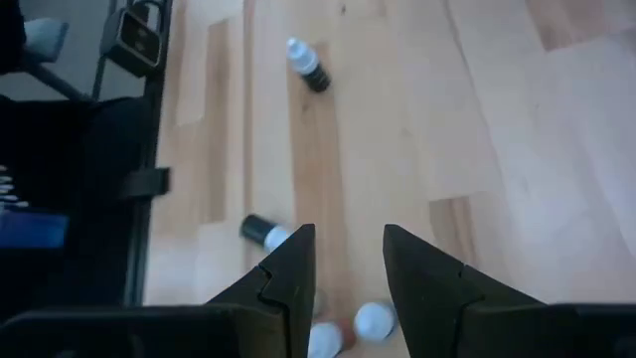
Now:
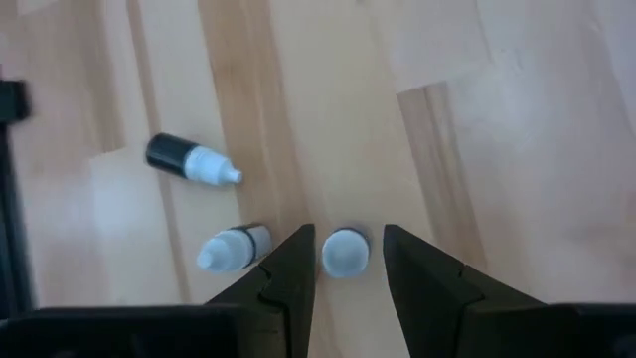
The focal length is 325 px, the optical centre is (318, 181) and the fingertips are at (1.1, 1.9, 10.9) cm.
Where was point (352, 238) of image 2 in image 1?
[382, 310]
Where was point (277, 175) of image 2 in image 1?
[331, 254]
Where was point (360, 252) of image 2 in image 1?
[387, 321]
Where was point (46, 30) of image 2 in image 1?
[190, 137]
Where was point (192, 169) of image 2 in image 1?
[269, 242]
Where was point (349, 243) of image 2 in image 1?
[377, 314]
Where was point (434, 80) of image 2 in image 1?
[459, 194]
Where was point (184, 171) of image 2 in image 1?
[264, 242]
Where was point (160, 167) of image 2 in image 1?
[248, 238]
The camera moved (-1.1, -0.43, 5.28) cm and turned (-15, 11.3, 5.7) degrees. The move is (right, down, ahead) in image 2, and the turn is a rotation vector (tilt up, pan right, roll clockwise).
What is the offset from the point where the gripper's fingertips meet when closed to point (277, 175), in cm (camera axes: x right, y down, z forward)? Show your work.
In image 1: (331, 254)
Lens distortion: small
With the camera's turn undone = (331, 254) rotated by (15, -11.3, -5.7) degrees = (270, 169)
Shift in x = 270 - 277 = -7 px, too small to triangulate
Depth ~ 16.3 cm
Right of the camera = (x - centre x) * depth / focal length = (277 - 318) * 16.3 / 325 = -2.1 cm
Down from the camera = (y - centre y) * depth / focal length = (175 - 181) * 16.3 / 325 = -0.3 cm
Offset = (right, down, depth) - fingertips = (-2.1, -0.3, 16.3) - (1.1, 1.9, 10.9) = (-3.2, -2.2, 5.4) cm
Would the fingertips close on that exact spot? no
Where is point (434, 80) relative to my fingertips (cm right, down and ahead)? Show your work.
In image 1: (459, 194)
Lens distortion: small
With the camera's turn undone = (459, 194) rotated by (15, -11.3, -5.7) degrees = (387, 99)
Shift in x = 387 - 434 = -47 px
Pixels from centre = 387 - 318 = 69 px
Depth = (focal length * move right - pixels from centre * move ahead) / shift = (325 * (-1.1) - 69 * 5.28) / (-47) = (-357.5 - 364.32) / (-47) = -721.82 / (-47) = 15.4 cm
Right of the camera = (x - centre x) * depth / focal length = (434 - 318) * 15.4 / 325 = 5.5 cm
Down from the camera = (y - centre y) * depth / focal length = (80 - 181) * 15.4 / 325 = -4.8 cm
Offset = (right, down, depth) - fingertips = (5.5, -4.8, 15.4) - (1.1, 1.9, 10.9) = (4.4, -6.7, 4.5) cm
Would the fingertips close on that exact spot? no
